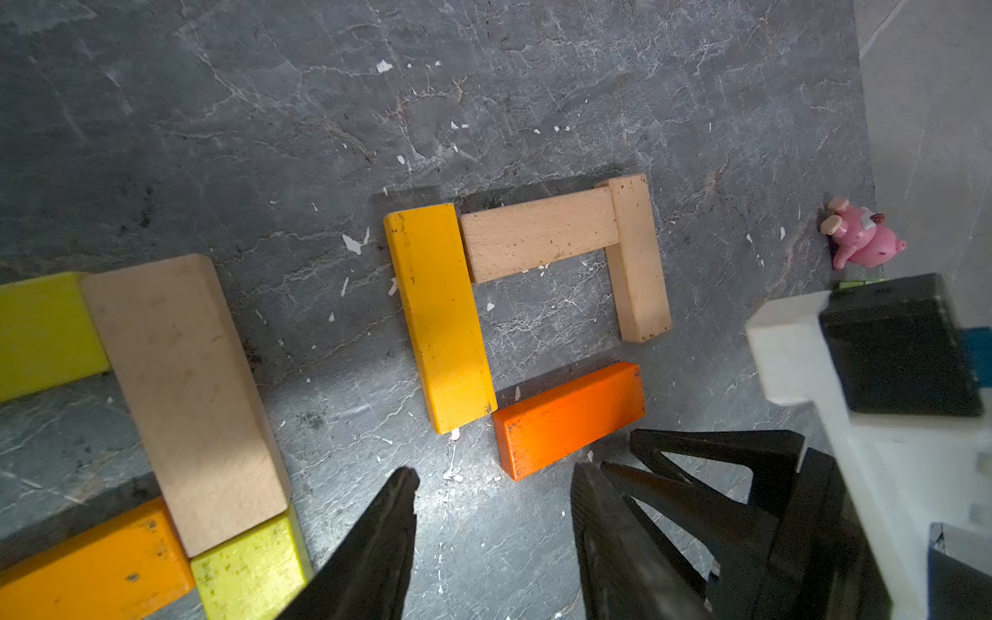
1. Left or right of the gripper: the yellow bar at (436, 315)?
Left
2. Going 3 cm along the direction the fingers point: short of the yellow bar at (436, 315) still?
Yes
